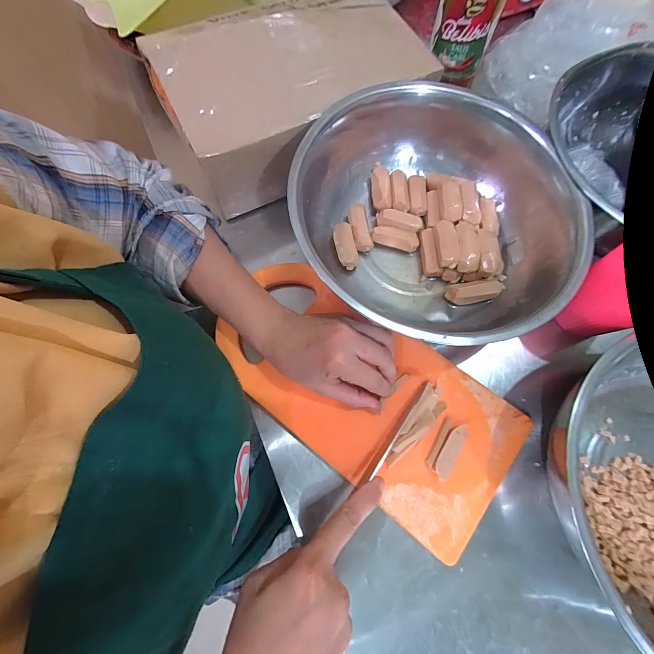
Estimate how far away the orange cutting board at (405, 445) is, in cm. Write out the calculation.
Edges: (220, 319), (487, 509)
Real size: about 30.5 cm
Size in the image = sqrt((487 - 220)^2 + (509 - 319)^2) = 328 px
Focal length: about 310 px
Distance = focal length * real size / size in the image = 310 * 30.5 / 328 = 28.8 cm
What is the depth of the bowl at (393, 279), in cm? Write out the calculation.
Edges: (288, 212), (592, 212)
Real size: about 29.6 cm
Size in the image = 592 - 288 = 304 px
Distance = focal length * real size / size in the image = 310 * 29.6 / 304 = 30.2 cm
